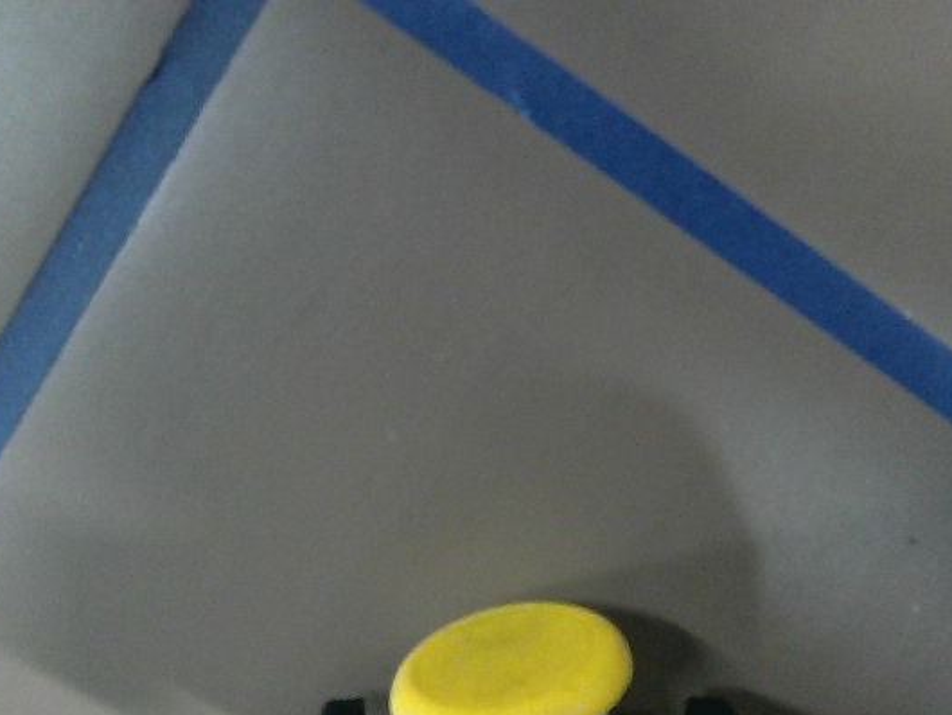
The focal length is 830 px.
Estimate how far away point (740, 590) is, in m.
0.155
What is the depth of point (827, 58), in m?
0.140
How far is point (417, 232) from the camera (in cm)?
14.3
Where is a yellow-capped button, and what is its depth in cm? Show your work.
Position in the image: (502, 690)
Opposite edges: (394, 684), (627, 684)
Size in pixels = 627 - 394 = 233 px
Actual size ~ 3.7 cm
Distance from the camera = focal length * actual size / size in pixels = 830 * 3.7 / 233 = 13.2 cm
